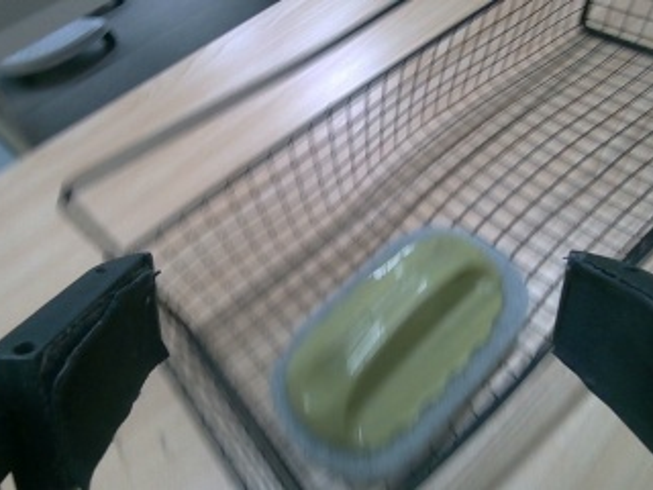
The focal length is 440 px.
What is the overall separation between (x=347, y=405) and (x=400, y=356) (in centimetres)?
3.1

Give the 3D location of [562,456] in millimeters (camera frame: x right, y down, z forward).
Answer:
(101, 91, 193)

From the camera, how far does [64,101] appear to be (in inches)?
60.79

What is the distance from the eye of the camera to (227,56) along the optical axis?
1.337 feet

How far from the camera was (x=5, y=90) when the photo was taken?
5.388 ft

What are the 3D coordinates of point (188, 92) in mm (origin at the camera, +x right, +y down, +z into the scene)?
(-122, -134, 386)

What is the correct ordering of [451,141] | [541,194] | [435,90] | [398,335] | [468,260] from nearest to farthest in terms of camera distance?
[398,335] < [468,260] < [541,194] < [451,141] < [435,90]

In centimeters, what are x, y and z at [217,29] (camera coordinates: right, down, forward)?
(-41.0, -80.6, 163.7)

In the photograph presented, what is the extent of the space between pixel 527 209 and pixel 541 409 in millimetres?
114

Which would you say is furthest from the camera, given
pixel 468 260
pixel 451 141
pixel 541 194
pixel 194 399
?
pixel 451 141

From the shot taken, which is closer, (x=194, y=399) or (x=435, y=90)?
(x=194, y=399)

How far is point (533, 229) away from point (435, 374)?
0.114 metres

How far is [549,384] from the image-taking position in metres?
0.210

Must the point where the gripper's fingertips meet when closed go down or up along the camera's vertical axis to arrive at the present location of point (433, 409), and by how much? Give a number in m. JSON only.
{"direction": "down", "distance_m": 0.062}

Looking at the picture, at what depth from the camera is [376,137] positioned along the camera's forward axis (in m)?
0.316

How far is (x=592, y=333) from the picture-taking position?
8.6 cm

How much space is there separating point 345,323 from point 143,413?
12.8cm

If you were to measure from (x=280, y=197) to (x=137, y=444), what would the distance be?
169 mm

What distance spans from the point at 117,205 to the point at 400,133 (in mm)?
214

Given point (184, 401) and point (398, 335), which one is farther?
point (184, 401)

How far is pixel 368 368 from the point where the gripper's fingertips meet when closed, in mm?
84

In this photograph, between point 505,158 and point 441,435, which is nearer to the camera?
point 441,435

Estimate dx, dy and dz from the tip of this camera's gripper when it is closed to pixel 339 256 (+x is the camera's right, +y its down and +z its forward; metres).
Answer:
(0.003, -0.001, 0.153)

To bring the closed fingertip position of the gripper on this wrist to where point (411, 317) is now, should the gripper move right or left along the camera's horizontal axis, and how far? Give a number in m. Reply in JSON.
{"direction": "right", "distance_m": 0.031}

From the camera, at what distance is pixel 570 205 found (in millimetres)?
260

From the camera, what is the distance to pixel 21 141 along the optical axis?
4.099 ft

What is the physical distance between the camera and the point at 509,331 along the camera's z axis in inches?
8.19
